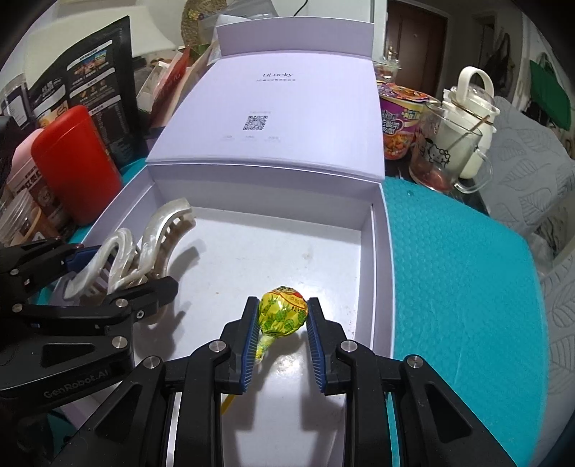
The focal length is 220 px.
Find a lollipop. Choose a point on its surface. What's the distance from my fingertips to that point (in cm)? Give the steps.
Where the fingertips would meet: at (284, 306), depth ≈ 12.9 cm
Lollipop: at (282, 308), depth ≈ 10.3 cm
Forward = object depth − fingertip depth = 10.3 − 12.9 = -2.6 cm
Right of the fingertips ≈ -0.1 cm
Down from the fingertips ≈ -0.6 cm
Distance = √(forward² + right² + down²) = √((-2.6)² + (-0.1)² + (-0.6)²) = 2.7 cm
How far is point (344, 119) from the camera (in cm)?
16.5
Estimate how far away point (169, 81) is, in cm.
22.4
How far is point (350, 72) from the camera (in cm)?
18.8
